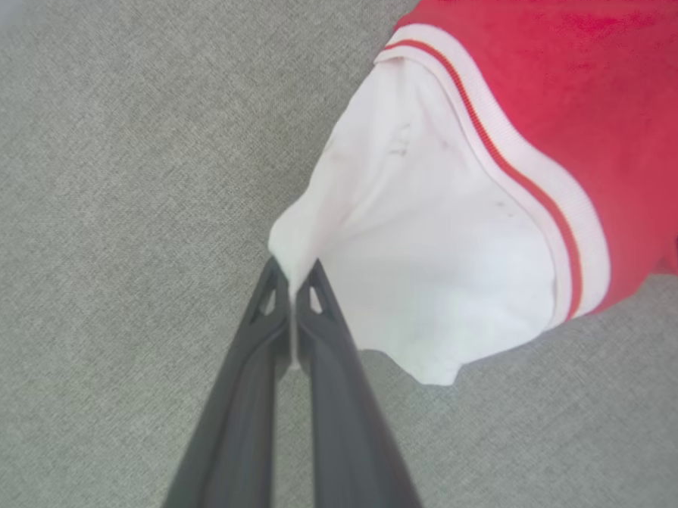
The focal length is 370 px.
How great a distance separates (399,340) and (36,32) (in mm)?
244

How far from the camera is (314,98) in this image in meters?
0.16

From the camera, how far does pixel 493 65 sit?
0.13 meters

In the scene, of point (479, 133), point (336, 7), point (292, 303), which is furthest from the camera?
point (336, 7)

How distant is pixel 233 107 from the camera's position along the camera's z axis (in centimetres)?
16.6

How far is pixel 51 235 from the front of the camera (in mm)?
173

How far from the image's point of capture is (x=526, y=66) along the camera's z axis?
134 mm

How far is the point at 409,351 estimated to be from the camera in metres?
0.15

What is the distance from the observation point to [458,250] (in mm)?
132

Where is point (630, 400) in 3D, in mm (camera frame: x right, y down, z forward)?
(130, 66, 172)

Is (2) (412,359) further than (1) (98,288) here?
No

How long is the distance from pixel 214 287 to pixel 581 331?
16.4cm

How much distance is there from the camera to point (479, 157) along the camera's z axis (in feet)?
0.43

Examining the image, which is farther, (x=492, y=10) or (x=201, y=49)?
(x=201, y=49)

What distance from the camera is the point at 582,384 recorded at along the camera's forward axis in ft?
0.56

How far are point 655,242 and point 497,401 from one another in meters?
0.09

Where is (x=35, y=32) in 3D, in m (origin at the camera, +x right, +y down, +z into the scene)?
(-0.165, -0.120, 0.178)

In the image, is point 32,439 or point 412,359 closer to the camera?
point 412,359

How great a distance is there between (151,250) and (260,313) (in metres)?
0.11

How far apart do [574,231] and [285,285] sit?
0.10m

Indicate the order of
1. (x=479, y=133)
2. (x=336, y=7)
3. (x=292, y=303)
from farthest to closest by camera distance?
(x=336, y=7) > (x=479, y=133) > (x=292, y=303)

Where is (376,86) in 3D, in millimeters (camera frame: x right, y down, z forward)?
(13, -60, 130)

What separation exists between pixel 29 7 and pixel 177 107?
0.383ft
